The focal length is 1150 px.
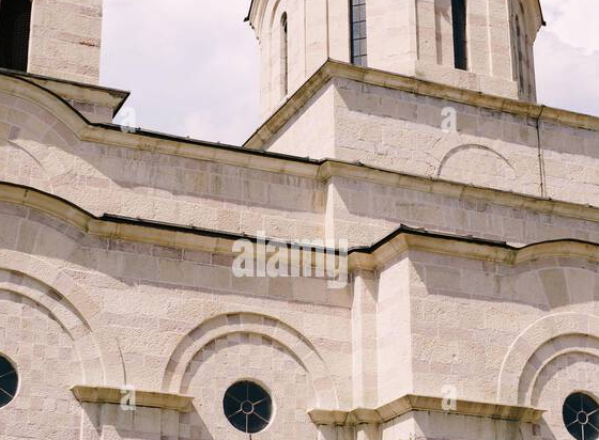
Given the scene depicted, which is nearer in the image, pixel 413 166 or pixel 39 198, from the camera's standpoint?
pixel 39 198

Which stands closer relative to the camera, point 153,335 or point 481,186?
point 153,335

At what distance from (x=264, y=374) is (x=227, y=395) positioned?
30.2 inches

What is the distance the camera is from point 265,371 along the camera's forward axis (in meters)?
19.0

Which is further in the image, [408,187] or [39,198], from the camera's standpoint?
[408,187]

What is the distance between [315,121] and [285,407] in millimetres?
6475

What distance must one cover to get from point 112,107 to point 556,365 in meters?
9.43

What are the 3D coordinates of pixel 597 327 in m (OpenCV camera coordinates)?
(5.26, 1.90, 20.33)

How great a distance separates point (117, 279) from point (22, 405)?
260 centimetres

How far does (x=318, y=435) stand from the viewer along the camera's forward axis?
18892 mm

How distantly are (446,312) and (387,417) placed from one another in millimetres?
2008

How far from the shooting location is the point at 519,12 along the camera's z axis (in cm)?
2609

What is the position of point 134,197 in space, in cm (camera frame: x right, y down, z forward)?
(-288, -39, 2018)

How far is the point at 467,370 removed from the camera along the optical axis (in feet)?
61.9

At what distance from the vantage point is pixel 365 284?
65.6 feet

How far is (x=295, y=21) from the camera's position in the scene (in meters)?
25.5

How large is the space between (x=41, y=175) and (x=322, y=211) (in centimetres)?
512

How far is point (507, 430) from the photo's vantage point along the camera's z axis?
61.3 ft

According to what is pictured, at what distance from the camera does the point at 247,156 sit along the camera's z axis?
69.1ft

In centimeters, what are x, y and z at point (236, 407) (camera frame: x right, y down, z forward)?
(-102, 305, 1858)

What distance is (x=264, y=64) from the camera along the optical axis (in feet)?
88.1
